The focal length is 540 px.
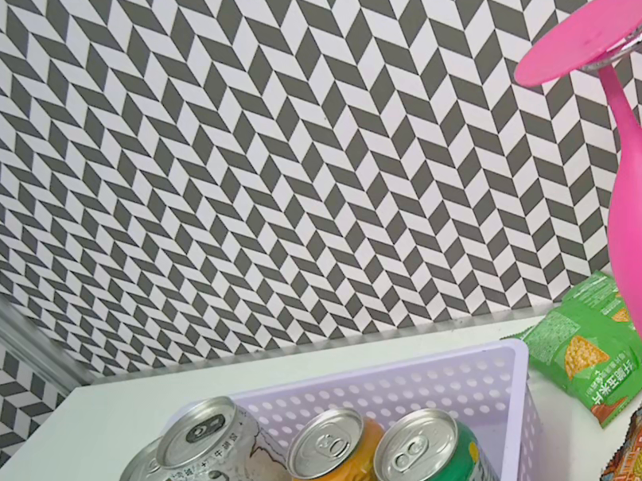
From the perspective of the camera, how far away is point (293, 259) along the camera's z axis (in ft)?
2.099

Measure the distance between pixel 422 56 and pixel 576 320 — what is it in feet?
0.792

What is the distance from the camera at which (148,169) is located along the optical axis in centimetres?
65.2

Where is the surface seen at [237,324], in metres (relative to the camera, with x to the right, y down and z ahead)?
(-0.095, 0.101, 0.738)

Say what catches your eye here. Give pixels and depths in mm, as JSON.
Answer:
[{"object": "green snack bag", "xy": [585, 354], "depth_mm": 401}]

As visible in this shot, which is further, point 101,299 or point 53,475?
point 101,299

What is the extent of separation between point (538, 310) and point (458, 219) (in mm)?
126

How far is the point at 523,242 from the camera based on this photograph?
1.644 ft

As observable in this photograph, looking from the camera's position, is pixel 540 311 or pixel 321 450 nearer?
pixel 321 450

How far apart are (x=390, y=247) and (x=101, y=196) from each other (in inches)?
12.16

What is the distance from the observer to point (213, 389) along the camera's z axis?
708 millimetres

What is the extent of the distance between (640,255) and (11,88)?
60.2cm

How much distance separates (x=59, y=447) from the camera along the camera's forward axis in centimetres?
77.9

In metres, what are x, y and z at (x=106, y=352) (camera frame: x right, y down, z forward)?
(-0.273, 0.152, 0.874)

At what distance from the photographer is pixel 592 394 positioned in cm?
37.6

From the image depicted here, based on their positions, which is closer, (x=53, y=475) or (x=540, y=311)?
(x=540, y=311)

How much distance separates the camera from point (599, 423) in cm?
37.3

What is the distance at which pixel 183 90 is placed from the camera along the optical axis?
22.86 inches
